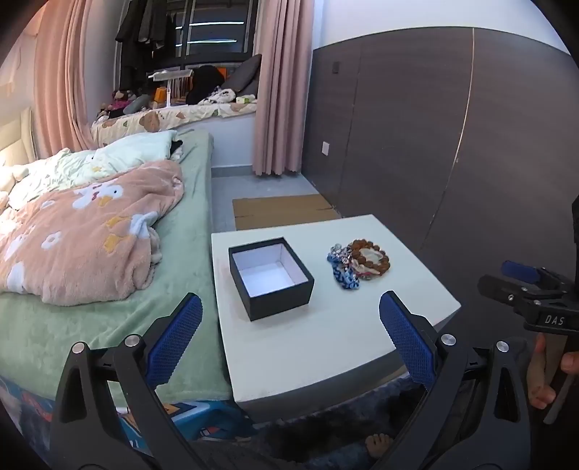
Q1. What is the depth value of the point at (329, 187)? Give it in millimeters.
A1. 1594

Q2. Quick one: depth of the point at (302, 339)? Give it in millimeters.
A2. 303

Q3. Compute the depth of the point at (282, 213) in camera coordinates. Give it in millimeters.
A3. 1461

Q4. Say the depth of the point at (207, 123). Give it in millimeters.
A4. 1589

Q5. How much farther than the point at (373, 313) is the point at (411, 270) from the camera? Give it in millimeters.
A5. 88

